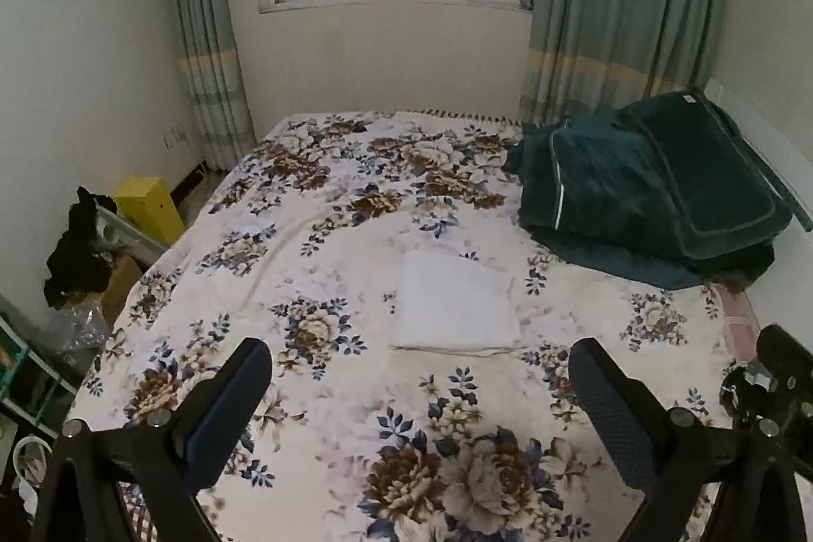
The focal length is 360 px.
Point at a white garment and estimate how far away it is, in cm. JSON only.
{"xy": [454, 302], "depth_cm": 81.0}
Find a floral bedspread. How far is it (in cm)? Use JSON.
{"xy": [356, 423], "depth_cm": 60.2}
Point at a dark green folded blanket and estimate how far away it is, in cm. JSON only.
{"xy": [650, 194], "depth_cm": 84.2}
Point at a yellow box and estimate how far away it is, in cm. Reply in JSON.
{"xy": [146, 206], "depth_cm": 134.1}
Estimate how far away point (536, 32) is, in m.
1.305
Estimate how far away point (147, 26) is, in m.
1.281
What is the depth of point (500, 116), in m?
1.677
